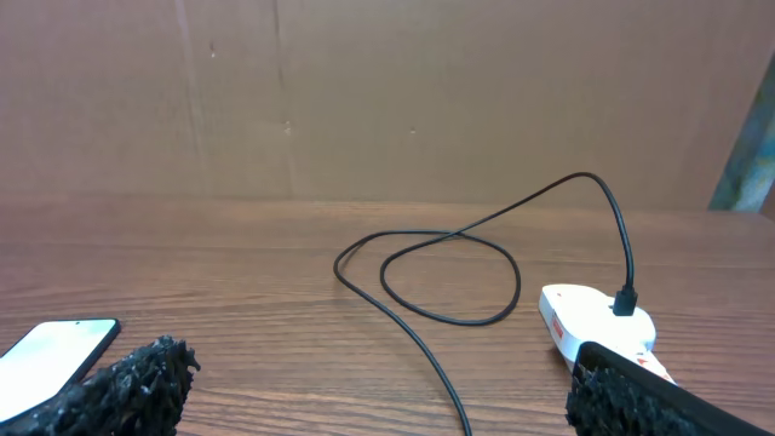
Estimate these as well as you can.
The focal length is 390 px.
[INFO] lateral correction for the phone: Left.
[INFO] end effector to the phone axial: 6.8 inches.
